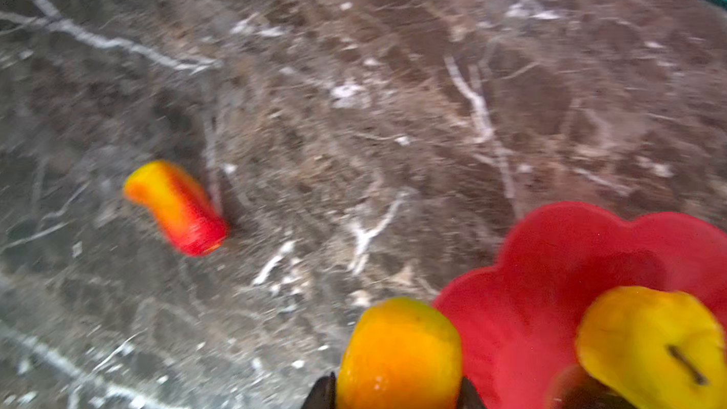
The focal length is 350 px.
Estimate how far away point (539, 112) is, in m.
0.290
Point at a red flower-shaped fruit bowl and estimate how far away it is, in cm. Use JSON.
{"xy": [573, 251], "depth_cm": 23.0}
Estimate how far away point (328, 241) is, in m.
0.262
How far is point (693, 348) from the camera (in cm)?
18.3
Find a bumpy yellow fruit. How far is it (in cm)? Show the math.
Position in the image: (398, 382)
Edge pixels: (335, 393), (455, 402)
Apparent span = sqrt((455 - 335)^2 + (402 - 393)^2) = 120 px
Actual span ≈ 2.7 cm
Depth = focal length * actual span / apparent span = 350 * 2.7 / 120 = 7.9 cm
